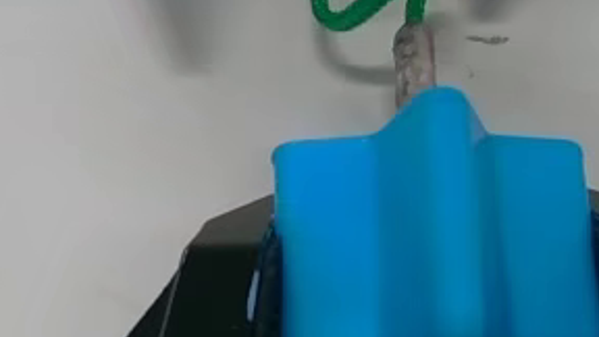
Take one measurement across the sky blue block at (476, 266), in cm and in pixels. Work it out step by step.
Real size ≈ 2.9 cm
Opposite edges: (284, 277), (594, 260)
Size in pixels = sqrt((594 - 284)^2 + (277 - 260)^2) = 310 px
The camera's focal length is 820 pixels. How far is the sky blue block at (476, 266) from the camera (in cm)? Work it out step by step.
Depth = focal length * real size / size in pixels = 820 * 2.9 / 310 = 7.7 cm
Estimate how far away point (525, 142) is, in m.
0.083
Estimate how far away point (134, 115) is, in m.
0.106
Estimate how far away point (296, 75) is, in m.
0.109
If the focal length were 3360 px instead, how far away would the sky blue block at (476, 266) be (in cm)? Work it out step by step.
Depth = focal length * real size / size in pixels = 3360 * 2.9 / 310 = 31.4 cm
